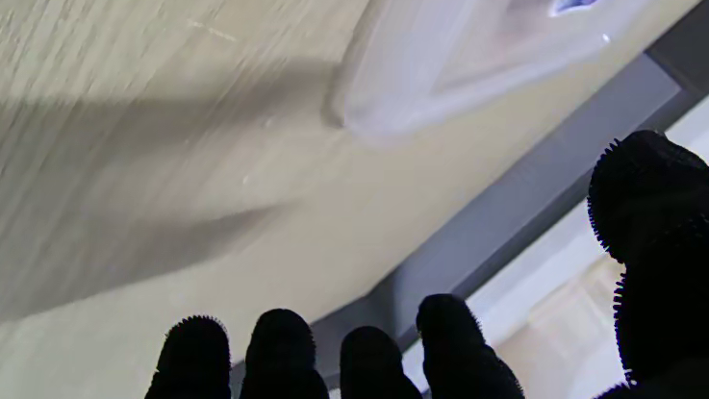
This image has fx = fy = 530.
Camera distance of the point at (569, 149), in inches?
21.3 in
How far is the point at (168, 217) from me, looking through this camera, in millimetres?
206 mm
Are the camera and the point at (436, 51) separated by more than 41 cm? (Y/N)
N
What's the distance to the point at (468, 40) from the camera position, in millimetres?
221 mm
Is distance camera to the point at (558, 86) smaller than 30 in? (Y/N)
Y
